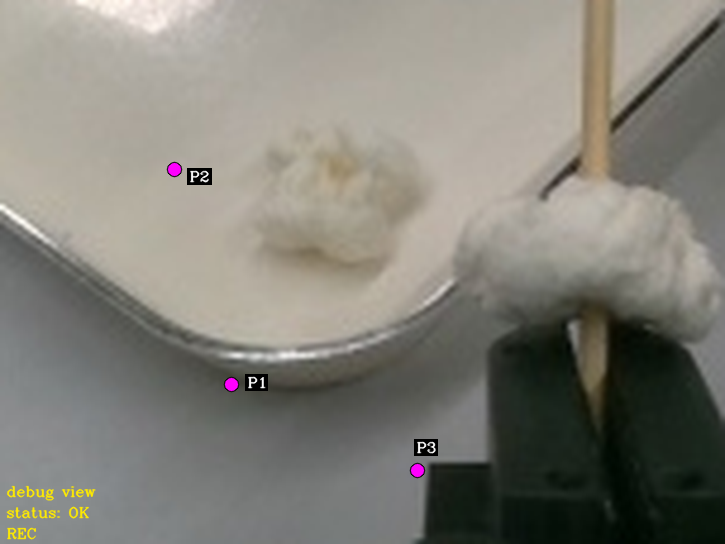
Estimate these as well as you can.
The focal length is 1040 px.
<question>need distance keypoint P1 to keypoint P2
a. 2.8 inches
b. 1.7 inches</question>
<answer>b</answer>
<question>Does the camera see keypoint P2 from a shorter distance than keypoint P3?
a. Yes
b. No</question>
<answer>b</answer>
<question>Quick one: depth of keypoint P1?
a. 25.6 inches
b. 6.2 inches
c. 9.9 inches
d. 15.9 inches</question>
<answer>b</answer>
